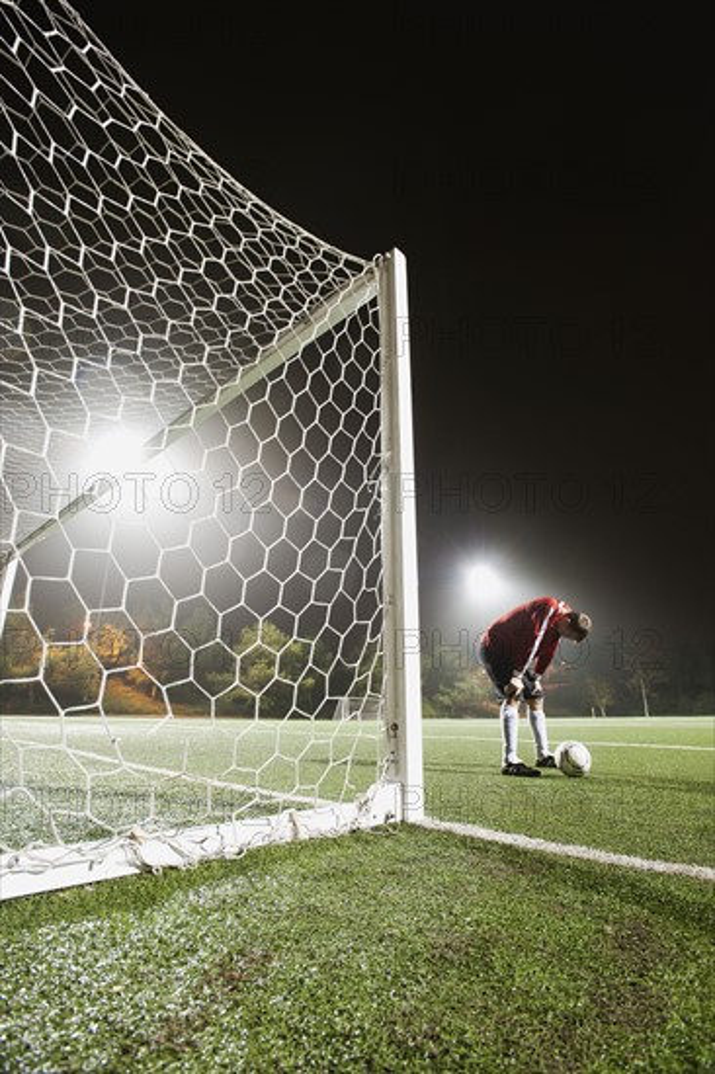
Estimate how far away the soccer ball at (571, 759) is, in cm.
380.1
